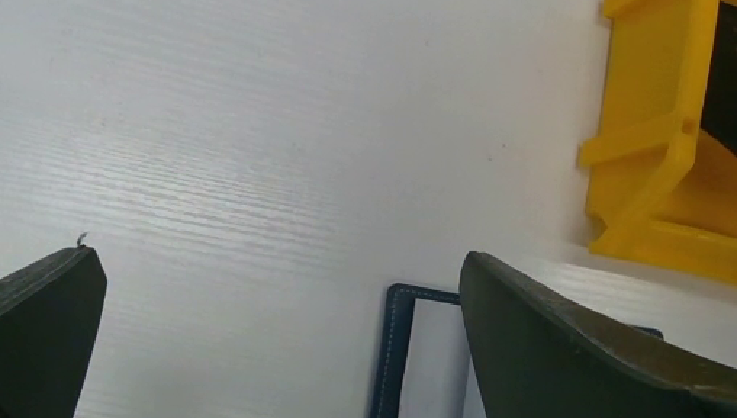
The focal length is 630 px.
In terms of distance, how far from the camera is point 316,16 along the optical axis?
0.326 m

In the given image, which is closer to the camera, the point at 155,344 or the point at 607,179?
the point at 155,344

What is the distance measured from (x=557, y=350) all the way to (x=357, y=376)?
0.740ft

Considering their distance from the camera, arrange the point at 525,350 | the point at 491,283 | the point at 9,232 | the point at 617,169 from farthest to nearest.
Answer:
1. the point at 617,169
2. the point at 9,232
3. the point at 491,283
4. the point at 525,350

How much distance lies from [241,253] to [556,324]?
221 millimetres

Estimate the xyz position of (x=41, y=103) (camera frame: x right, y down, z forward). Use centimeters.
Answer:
(-15.6, -5.0, 28.2)

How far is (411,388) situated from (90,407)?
14.9 centimetres

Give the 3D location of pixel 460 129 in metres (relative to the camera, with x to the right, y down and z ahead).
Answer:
(0.048, -0.042, 0.342)

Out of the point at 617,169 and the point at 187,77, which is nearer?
the point at 187,77

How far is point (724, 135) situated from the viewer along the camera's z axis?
0.304 m

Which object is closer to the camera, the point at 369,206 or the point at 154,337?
the point at 154,337

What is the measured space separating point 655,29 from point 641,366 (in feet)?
0.956

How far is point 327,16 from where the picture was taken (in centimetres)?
32.7

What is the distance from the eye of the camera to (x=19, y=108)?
27.9 cm

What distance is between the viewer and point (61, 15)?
289 mm

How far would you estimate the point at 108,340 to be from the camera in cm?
27.9

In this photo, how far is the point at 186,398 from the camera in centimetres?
28.6

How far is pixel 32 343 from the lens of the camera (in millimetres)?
107

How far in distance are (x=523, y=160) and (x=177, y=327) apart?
200 mm

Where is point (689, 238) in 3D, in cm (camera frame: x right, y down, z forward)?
(15.3, 1.4, 32.1)

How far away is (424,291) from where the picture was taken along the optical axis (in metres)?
0.317

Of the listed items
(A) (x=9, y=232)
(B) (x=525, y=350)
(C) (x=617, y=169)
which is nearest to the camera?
(B) (x=525, y=350)

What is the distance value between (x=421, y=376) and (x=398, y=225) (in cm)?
7.5
